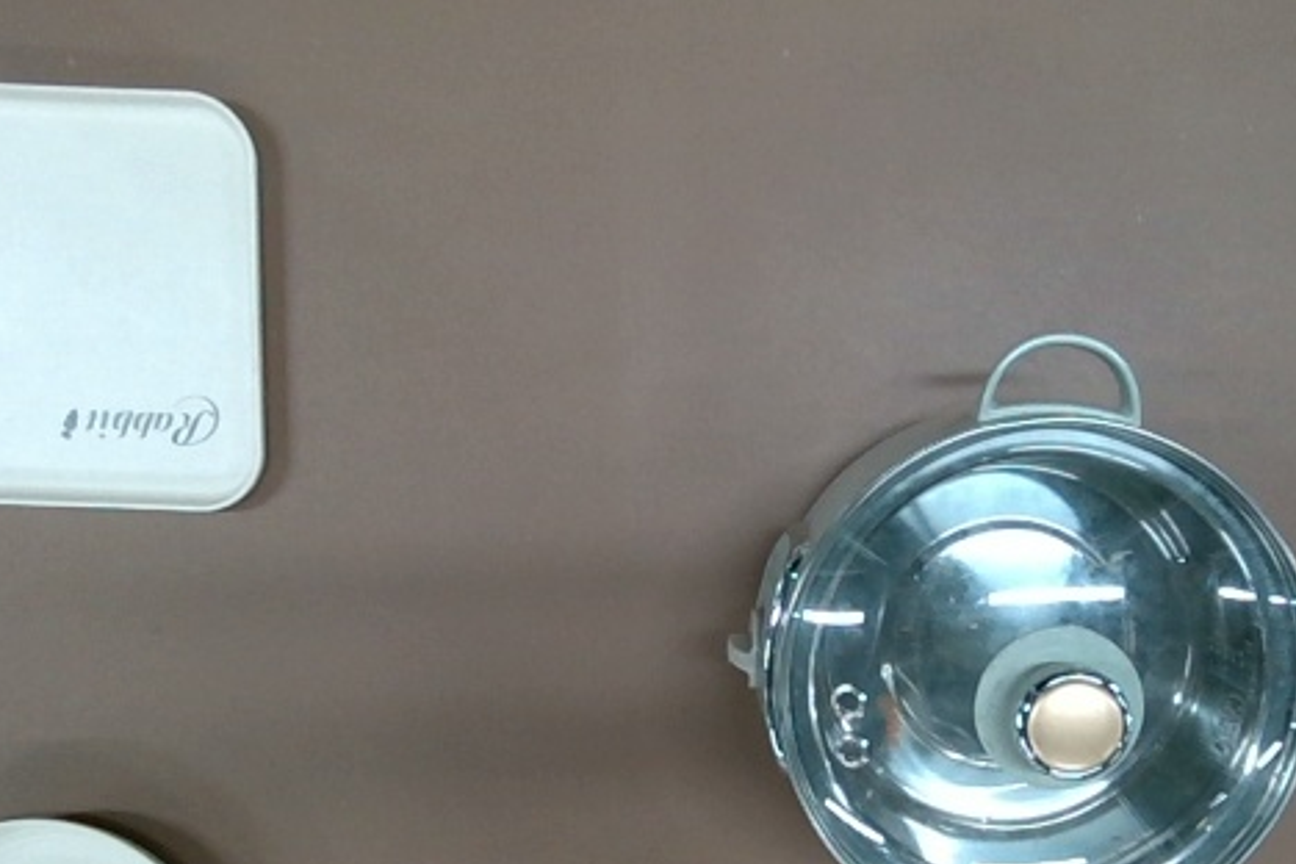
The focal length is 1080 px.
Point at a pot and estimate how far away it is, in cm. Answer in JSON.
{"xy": [1028, 654], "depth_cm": 44.2}
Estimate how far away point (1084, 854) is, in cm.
52.8
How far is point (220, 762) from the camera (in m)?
0.619
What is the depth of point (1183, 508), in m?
0.493
